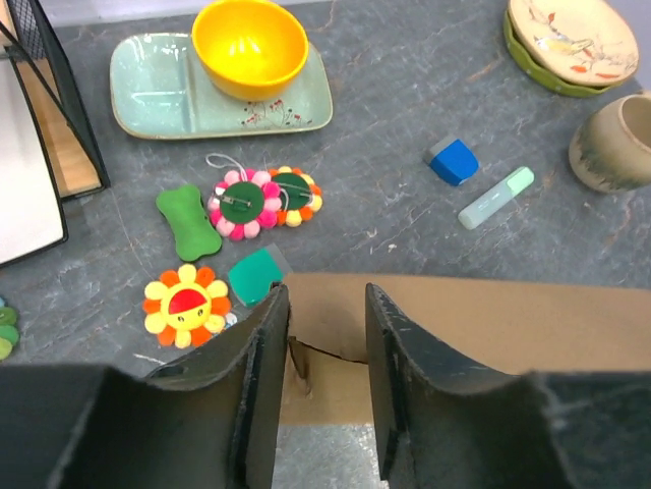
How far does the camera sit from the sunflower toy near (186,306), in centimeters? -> Depth: 32.6 centimeters.
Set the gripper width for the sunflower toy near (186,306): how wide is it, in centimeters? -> Close to 6.7 centimeters.
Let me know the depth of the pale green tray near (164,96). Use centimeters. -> Approximately 40.8 centimeters.
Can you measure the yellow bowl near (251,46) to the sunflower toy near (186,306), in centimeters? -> Close to 27.7 centimeters.
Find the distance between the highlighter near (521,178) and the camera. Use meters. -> The camera is 0.456 meters from the highlighter near (521,178).
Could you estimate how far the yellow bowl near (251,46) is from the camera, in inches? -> 16.5 inches.
